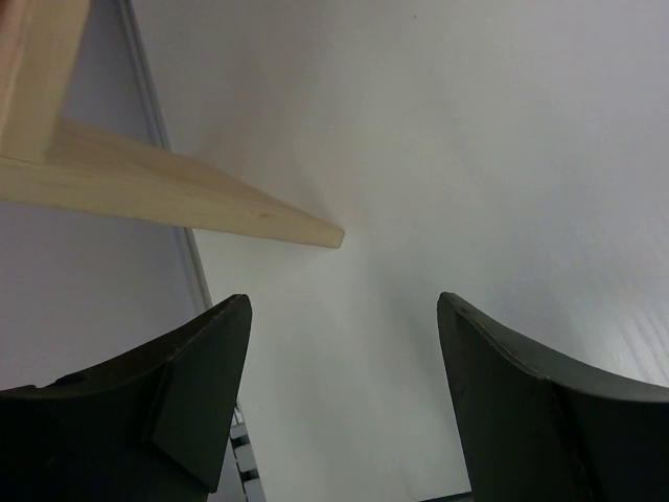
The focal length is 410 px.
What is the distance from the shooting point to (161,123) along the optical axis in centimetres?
43.3

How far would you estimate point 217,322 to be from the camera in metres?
0.114

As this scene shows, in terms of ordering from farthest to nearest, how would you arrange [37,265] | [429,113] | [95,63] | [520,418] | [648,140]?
1. [95,63]
2. [37,265]
3. [429,113]
4. [648,140]
5. [520,418]

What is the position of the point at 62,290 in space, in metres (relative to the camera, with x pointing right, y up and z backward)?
(-0.239, -0.033, -0.348)

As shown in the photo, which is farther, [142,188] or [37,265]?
[37,265]

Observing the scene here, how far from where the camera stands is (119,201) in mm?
160

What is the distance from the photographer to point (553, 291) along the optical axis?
22.9 centimetres

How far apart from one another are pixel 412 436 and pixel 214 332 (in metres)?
0.203

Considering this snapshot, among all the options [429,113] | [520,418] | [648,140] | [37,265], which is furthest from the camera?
[37,265]

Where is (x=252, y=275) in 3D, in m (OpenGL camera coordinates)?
(-0.075, -0.020, -0.350)

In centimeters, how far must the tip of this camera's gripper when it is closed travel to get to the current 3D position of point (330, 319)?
16.0

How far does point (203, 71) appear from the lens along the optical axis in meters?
0.403

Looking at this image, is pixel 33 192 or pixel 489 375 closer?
pixel 489 375

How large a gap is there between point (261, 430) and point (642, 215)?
0.303 meters

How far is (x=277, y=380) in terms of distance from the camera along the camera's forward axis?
0.329m

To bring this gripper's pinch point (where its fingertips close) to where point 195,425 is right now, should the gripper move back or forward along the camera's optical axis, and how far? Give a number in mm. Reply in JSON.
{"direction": "back", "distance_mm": 52}

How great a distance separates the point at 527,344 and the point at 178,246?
0.404m

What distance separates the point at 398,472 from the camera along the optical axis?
0.270m

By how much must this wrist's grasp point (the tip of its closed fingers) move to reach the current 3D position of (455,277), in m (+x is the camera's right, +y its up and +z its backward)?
(0.072, 0.003, -0.110)

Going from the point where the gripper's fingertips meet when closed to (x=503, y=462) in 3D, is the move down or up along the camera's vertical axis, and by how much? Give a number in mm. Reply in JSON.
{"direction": "down", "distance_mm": 27}

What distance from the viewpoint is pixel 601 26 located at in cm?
22.5

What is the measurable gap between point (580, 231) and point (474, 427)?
16.2cm

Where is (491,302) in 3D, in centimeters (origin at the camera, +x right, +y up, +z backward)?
(9.2, -3.1, -24.6)

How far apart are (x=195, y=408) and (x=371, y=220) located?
21.3cm

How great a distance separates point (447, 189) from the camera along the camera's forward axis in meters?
0.265

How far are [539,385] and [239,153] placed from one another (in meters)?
0.341
